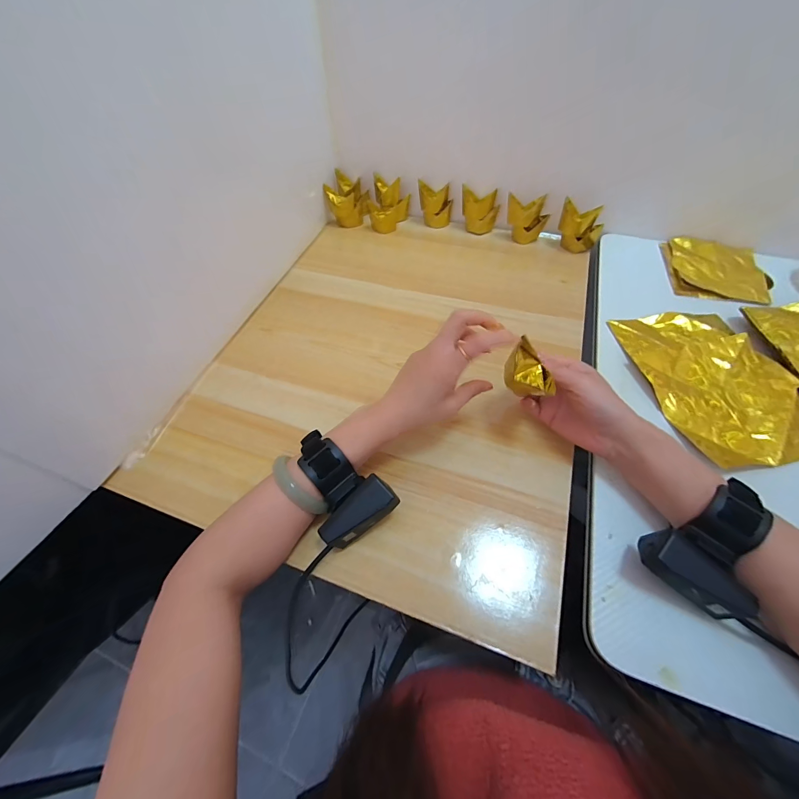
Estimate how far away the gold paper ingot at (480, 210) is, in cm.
58.2
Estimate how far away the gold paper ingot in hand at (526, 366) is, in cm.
31.9
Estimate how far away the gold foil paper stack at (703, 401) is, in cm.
38.6
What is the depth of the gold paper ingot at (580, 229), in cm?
53.5
